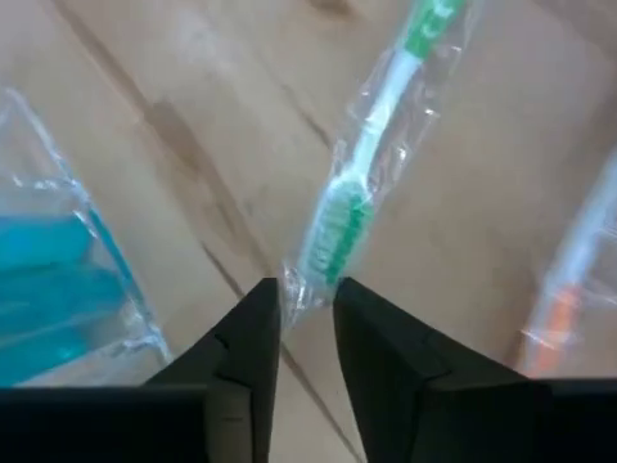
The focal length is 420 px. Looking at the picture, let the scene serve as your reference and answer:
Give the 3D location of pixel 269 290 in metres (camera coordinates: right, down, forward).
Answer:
(-0.009, 0.014, 0.098)

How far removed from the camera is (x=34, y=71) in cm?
16.4

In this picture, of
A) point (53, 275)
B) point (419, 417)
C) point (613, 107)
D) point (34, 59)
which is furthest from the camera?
point (34, 59)

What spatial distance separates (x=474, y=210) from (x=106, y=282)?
0.127 metres

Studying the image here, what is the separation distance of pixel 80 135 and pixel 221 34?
0.071 meters

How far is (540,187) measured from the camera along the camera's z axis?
0.117 meters

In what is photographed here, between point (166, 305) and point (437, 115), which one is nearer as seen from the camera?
point (437, 115)

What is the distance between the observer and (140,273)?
0.502ft

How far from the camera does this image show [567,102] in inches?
4.49

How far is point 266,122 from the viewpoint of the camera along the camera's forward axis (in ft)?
0.440

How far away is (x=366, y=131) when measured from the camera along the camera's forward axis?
0.420 feet

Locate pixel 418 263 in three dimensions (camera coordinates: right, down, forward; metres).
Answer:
(0.032, 0.009, 0.127)

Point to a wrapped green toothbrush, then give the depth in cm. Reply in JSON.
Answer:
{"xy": [347, 212], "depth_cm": 12.9}

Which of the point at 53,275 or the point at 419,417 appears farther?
the point at 53,275

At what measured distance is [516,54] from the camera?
116 mm

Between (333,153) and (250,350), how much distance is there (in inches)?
3.03

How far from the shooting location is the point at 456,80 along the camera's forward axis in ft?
0.394

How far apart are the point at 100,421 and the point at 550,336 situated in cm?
11.8
